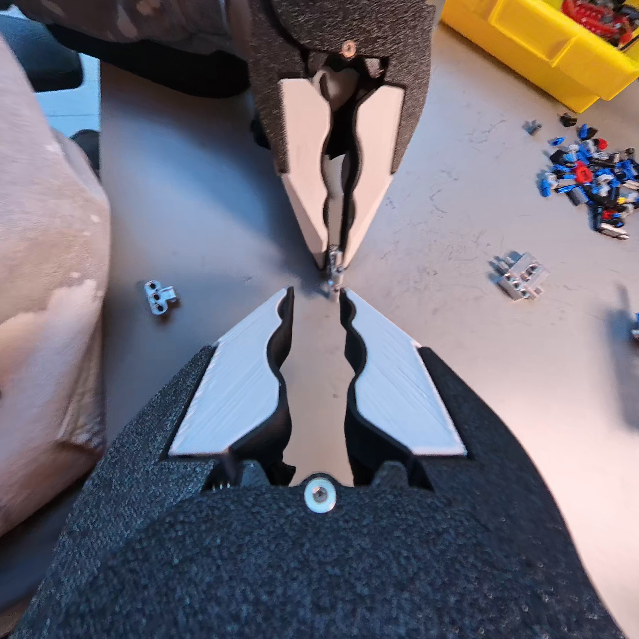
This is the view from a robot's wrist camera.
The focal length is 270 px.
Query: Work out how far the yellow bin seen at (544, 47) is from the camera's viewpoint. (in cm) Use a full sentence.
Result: Looking through the camera, the yellow bin seen at (544, 47) is about 26 cm away.
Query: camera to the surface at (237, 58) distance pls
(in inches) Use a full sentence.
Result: Looking through the camera, the surface at (237, 58) is about 9 in away.
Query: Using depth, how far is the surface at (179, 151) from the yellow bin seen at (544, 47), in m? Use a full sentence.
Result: Taking depth into account, the surface at (179, 151) and the yellow bin seen at (544, 47) are 0.35 m apart.
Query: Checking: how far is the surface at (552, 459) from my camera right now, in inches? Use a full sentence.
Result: The z-distance from the camera to the surface at (552, 459) is 7 in.
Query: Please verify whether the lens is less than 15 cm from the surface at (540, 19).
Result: no
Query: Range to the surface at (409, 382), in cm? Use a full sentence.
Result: The estimated depth of the surface at (409, 382) from the camera is 8 cm.
